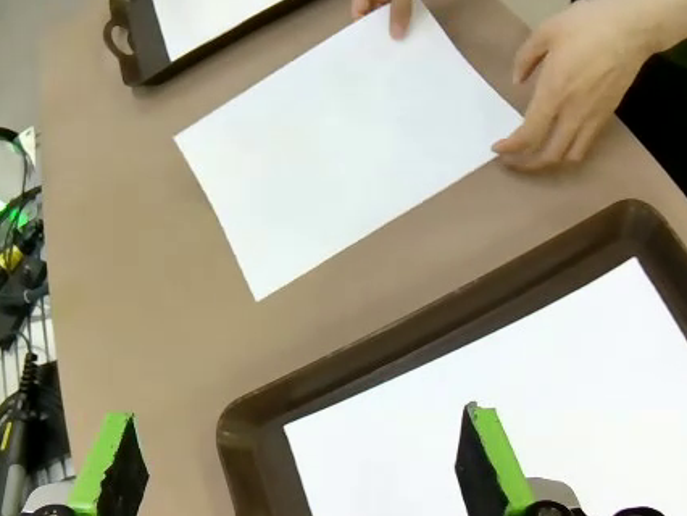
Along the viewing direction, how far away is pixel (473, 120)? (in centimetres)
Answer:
roughly 53.4 centimetres
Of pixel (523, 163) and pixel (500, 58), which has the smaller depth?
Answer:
pixel (523, 163)
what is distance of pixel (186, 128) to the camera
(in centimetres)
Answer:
roughly 64.7 centimetres
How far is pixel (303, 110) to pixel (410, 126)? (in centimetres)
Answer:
roughly 12.1 centimetres
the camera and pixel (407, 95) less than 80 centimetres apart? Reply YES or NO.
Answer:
YES
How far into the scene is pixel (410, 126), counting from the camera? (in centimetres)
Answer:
roughly 55.1 centimetres
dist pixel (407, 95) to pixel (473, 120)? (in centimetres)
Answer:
roughly 7.6 centimetres
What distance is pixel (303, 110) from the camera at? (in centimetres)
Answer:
roughly 60.2 centimetres
